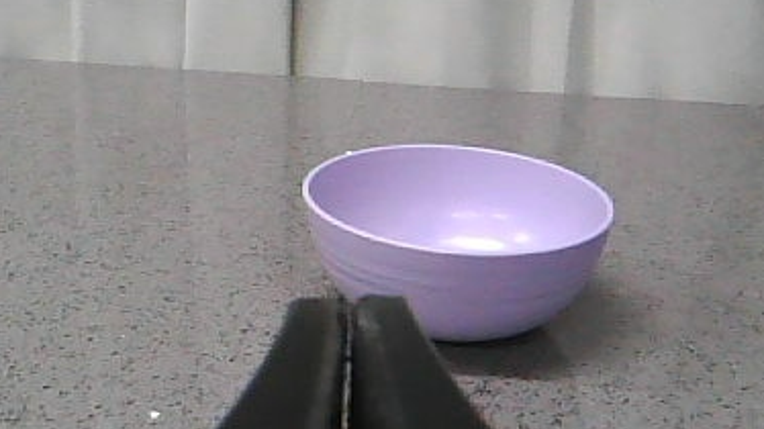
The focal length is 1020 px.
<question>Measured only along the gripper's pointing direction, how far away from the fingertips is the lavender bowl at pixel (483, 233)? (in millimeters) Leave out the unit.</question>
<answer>334</answer>
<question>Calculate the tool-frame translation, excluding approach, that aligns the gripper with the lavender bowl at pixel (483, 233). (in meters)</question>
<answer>right 0.065, down 0.156</answer>
